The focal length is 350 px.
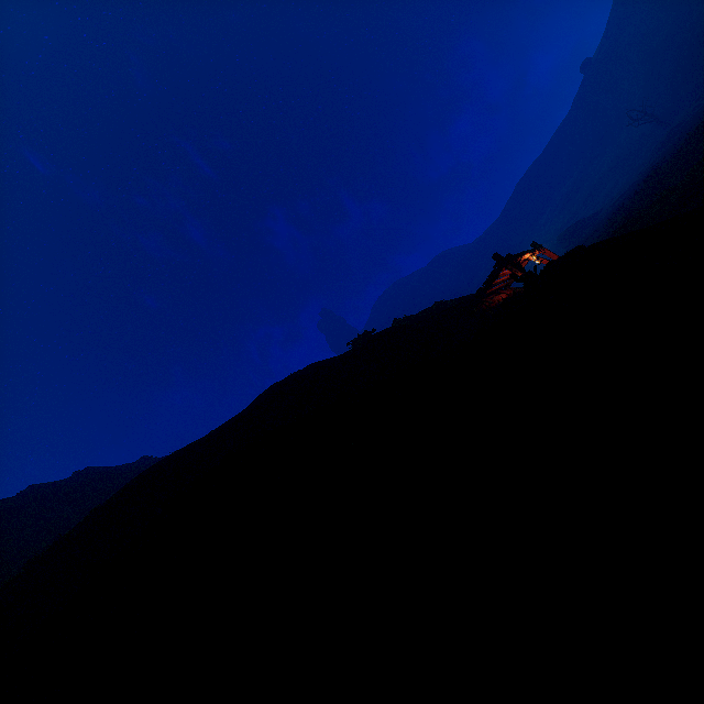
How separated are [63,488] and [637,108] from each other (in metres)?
95.8

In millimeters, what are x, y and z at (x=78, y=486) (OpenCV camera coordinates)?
(-21513, 10605, 27703)

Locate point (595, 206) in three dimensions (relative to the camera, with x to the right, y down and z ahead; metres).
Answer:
(42.81, -25.61, 61.84)

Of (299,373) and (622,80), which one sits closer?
(299,373)

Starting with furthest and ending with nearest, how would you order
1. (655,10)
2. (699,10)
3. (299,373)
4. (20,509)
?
(655,10), (699,10), (20,509), (299,373)

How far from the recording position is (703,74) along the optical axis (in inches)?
1766

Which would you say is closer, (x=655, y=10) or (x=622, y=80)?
(x=655, y=10)

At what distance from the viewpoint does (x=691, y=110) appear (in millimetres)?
42781

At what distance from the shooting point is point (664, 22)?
5484cm

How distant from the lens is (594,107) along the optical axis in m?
78.0

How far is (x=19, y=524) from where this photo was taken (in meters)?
23.4

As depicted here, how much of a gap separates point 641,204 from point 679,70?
44.3m

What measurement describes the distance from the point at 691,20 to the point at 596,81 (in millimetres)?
28882

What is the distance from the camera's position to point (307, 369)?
47.6 feet

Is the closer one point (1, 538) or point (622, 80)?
point (1, 538)

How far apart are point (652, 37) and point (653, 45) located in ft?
8.60

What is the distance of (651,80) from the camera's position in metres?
56.3

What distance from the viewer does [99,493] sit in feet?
88.2

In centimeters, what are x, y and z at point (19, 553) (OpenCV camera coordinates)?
(-1979, 1201, 2094)

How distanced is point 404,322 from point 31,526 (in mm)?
27564

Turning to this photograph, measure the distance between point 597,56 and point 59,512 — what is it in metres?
115

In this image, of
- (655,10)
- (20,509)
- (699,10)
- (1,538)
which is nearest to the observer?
(1,538)

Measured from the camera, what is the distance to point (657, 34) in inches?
2218
